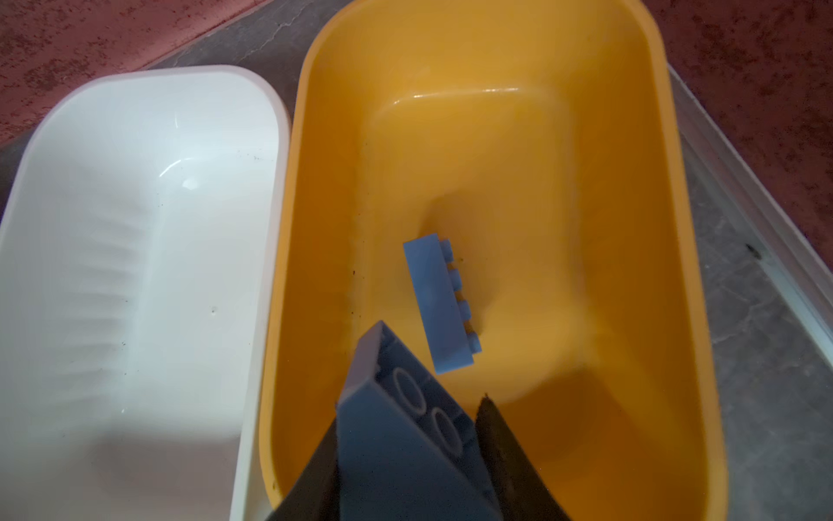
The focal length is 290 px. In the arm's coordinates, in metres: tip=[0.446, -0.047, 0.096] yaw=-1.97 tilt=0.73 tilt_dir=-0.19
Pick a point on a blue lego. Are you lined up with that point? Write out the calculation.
Blue lego: pixel (452, 344)
Where the gripper would land if it went straight down: (408, 420)
Offset right in the image ≈ 0.013 m
Offset up in the image ≈ 0.021 m
Image right, in the arm's axes = (cos(yaw), sin(yaw)) = (cos(-1.97), sin(-1.97)) = (-0.389, -0.921)
Image up, in the arm's axes = (-sin(yaw), cos(yaw)) = (0.921, -0.389)
Move = offset right × image right + offset up × image up = 0.013 × (-0.389, -0.921) + 0.021 × (0.921, -0.389) = (0.014, -0.020) m
New position = tip + move = (0.446, -0.047) + (0.014, -0.020) = (0.460, -0.067) m
Length of the move = √(0.014² + (-0.020)²) = 0.024 m
Lined up (within 0.02 m)? 0.024 ≥ 0.02, so no
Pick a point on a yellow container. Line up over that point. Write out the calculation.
Yellow container: pixel (484, 118)
Where the gripper would land if it went straight down: (408, 420)
Offset right in the image ≈ 0.038 m
Offset up in the image ≈ 0.154 m
Image right, in the arm's axes = (cos(yaw), sin(yaw)) = (cos(-1.97), sin(-1.97)) = (-0.389, -0.921)
Image up, in the arm's axes = (-sin(yaw), cos(yaw)) = (0.921, -0.389)
Move = offset right × image right + offset up × image up = 0.038 × (-0.389, -0.921) + 0.154 × (0.921, -0.389) = (0.127, -0.095) m
New position = tip + move = (0.446, -0.047) + (0.127, -0.095) = (0.573, -0.142) m
Length of the move = √(0.127² + (-0.095)²) = 0.159 m
Already lined up (within 0.02 m)? 0.159 ≥ 0.02, so no
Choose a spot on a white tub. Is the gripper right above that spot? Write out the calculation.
White tub: pixel (143, 215)
Where the gripper would land if it went straight down: (408, 420)
Offset right in the image ≈ -0.209 m
Offset up in the image ≈ 0.103 m
Image right, in the arm's axes = (cos(yaw), sin(yaw)) = (cos(-1.97), sin(-1.97)) = (-0.389, -0.921)
Image up, in the arm's axes = (-sin(yaw), cos(yaw)) = (0.921, -0.389)
Move = offset right × image right + offset up × image up = -0.209 × (-0.389, -0.921) + 0.103 × (0.921, -0.389) = (0.176, 0.152) m
New position = tip + move = (0.446, -0.047) + (0.176, 0.152) = (0.622, 0.105) m
Length of the move = √(0.176² + 0.152²) = 0.233 m
Lined up (within 0.02 m)? 0.233 ≥ 0.02, so no
